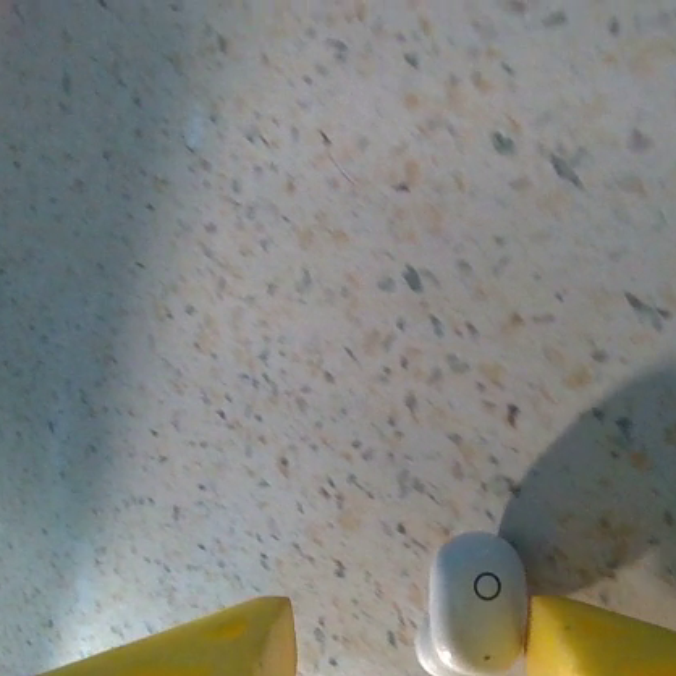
Q1. how far sideways is the earbud from the tool tip
Reply in plain English.
A1. I'd say 1.1 cm right.

